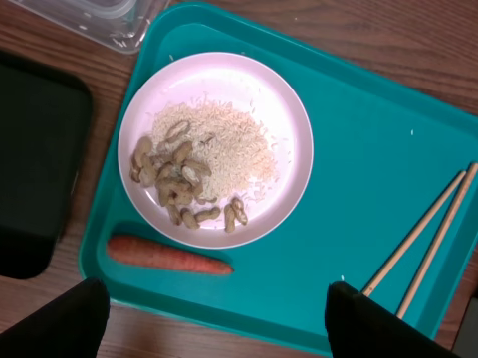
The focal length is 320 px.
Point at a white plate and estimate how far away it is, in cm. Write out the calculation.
Pixel: (215, 76)
Opposite edges: (146, 219), (284, 81)
Apparent size = √((284 - 146)² + (219 - 81)²) = 195 px
Real size ≈ 18.5 cm
Depth = focal length × real size / apparent size = 320 × 18.5 / 195 = 30.4 cm
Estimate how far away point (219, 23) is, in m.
0.302
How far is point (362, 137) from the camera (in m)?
0.342
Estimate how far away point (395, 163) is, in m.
0.351
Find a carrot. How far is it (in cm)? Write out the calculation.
Pixel: (131, 250)
Opposite edges: (106, 246), (230, 266)
Apparent size = √((230 - 106)² + (266 - 246)²) = 126 px
Real size ≈ 12.4 cm
Depth = focal length × real size / apparent size = 320 × 12.4 / 126 = 31.5 cm
